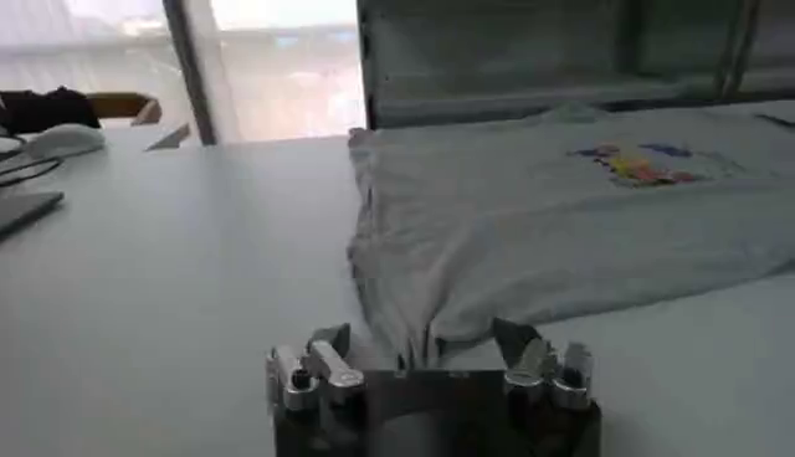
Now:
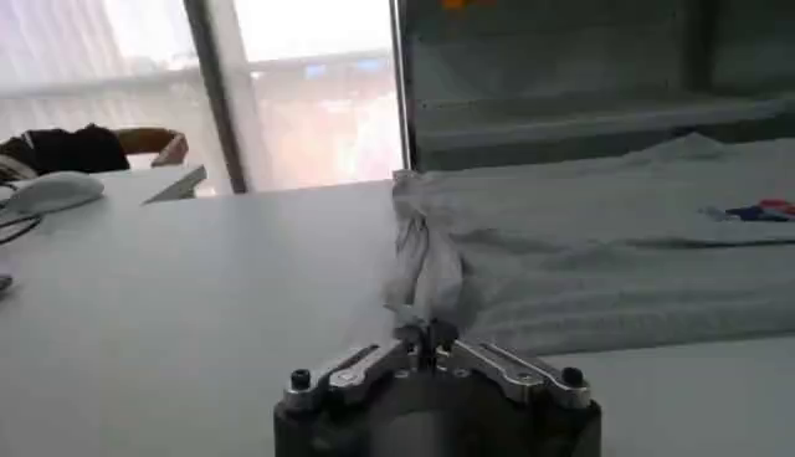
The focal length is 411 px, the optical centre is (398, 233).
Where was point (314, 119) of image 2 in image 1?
[283, 89]
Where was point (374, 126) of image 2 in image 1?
[340, 96]
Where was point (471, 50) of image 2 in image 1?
[429, 28]
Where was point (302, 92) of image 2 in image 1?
[271, 62]
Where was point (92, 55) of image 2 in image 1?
[56, 15]
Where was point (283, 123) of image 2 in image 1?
[253, 92]
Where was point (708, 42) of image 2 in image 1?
[636, 30]
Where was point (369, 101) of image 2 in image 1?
[335, 72]
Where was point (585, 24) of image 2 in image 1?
[531, 8]
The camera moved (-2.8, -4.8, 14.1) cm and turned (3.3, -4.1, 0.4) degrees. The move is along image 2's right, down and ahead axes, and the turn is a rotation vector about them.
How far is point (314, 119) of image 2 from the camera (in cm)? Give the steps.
Same point in image 1: (283, 89)
Lens distortion: small
With the camera's turn undone = (283, 89) rotated by (-3.3, 4.1, -0.4) degrees = (315, 118)
Parallax in x = 315 - 314 = 1 px, too small to triangulate
Depth: about 159.7 cm
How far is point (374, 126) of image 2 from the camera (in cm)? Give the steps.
Same point in image 1: (340, 96)
Lens distortion: small
With the camera's turn undone = (340, 96) rotated by (-3.3, 4.1, -0.4) degrees = (370, 123)
Parallax in x = 370 - 374 = -4 px, too small to triangulate
Depth: about 159.6 cm
